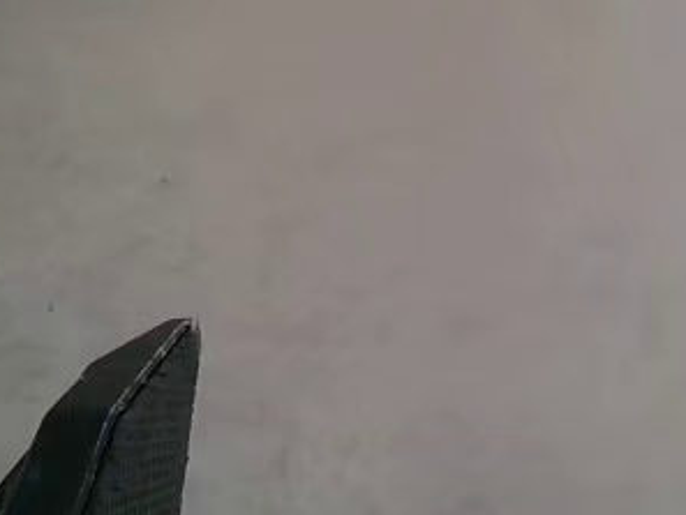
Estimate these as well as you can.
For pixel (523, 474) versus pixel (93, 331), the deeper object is pixel (93, 331).
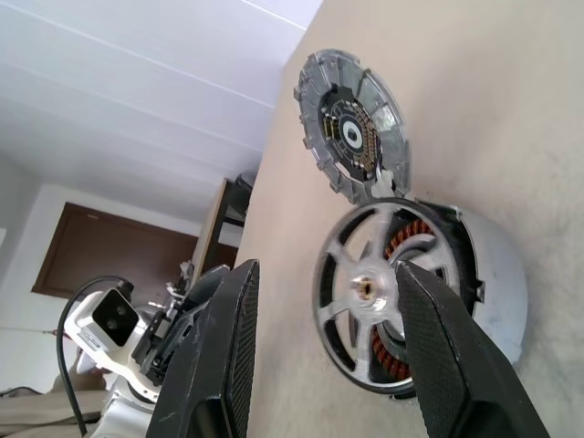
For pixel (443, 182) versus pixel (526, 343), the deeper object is pixel (443, 182).
